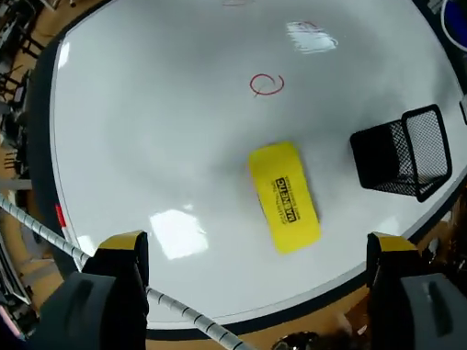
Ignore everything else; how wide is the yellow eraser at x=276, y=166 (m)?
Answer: 0.049m
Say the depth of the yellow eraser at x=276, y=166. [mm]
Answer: 187mm
